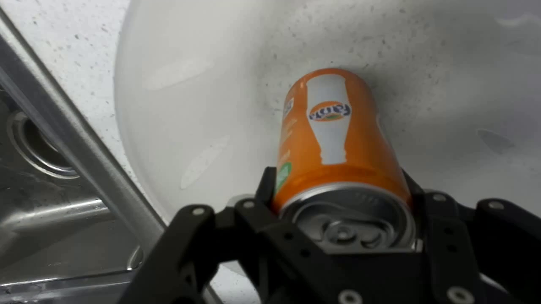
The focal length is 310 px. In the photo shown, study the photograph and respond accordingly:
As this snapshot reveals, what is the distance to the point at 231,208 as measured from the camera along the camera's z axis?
0.127 m

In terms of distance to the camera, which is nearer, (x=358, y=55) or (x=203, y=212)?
(x=203, y=212)

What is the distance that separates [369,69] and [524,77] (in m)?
0.088

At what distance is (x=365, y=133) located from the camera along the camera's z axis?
138 millimetres

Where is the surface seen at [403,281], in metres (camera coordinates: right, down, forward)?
(0.035, 0.036, 0.084)

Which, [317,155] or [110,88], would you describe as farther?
[110,88]

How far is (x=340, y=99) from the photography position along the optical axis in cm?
15.6

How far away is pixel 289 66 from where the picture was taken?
0.636 feet

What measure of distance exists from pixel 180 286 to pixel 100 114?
0.198 metres

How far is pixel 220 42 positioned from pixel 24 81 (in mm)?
159

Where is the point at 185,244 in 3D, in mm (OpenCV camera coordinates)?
(-28, 30, 98)

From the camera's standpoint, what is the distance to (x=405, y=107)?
20.0 centimetres

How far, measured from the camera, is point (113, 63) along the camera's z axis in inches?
8.18

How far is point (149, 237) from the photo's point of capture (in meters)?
0.317

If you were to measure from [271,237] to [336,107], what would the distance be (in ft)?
0.269

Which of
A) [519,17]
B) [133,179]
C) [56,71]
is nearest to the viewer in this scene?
[519,17]

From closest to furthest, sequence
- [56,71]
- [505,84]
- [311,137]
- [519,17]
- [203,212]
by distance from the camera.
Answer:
[203,212] < [311,137] < [519,17] < [505,84] < [56,71]

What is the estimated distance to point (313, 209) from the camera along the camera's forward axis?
123mm

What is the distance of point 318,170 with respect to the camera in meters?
0.123

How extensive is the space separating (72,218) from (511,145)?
558 mm

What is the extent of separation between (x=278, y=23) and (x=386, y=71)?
0.071 m

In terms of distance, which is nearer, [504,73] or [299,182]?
[299,182]

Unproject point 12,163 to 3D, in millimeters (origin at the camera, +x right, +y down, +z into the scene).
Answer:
(-395, 23, 468)
